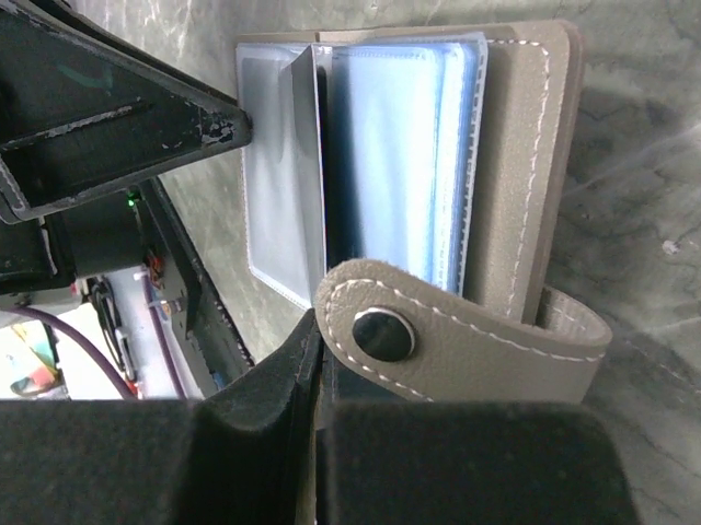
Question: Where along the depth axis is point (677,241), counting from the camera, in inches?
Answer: approx. 3.1 in

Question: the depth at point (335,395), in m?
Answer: approx. 0.082 m

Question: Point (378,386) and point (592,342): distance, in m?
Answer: approx. 0.035 m

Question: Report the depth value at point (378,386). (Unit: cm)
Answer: approx. 8.4 cm

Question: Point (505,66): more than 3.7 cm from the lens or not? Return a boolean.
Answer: true

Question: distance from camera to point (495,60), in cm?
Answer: approx. 8.0 cm

